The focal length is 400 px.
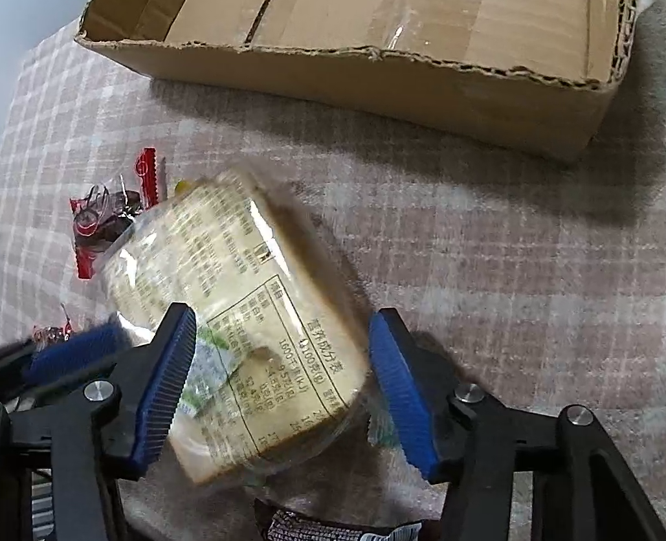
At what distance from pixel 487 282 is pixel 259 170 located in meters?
0.114

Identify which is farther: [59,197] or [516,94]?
[59,197]

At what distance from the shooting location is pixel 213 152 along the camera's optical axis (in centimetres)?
19.6

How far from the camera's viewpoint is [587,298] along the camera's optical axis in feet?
0.407

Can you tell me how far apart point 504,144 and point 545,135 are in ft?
0.079

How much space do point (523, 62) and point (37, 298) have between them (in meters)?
0.369

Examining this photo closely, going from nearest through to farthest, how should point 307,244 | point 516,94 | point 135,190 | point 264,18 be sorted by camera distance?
point 516,94, point 307,244, point 264,18, point 135,190

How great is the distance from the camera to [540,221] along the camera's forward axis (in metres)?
0.133

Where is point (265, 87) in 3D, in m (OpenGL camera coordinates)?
(-0.030, 0.085, -0.169)

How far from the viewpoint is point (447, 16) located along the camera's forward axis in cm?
14.3

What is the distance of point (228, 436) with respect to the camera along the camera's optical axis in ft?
0.440

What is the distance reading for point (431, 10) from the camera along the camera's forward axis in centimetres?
14.6

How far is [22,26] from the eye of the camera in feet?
1.132

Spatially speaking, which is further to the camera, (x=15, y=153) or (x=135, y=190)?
(x=15, y=153)

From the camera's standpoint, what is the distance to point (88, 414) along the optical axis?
0.206 ft

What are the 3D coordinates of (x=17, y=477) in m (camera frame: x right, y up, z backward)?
(-0.059, -0.045, -0.052)

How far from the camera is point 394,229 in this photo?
15.6 centimetres

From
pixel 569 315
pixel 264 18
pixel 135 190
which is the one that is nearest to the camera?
pixel 569 315

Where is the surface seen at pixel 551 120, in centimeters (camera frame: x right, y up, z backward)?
(6.5, 4.0, -9.7)

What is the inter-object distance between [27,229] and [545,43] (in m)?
0.407

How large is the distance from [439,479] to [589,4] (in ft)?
0.586

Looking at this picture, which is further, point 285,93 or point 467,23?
point 285,93

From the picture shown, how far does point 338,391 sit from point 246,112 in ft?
0.466
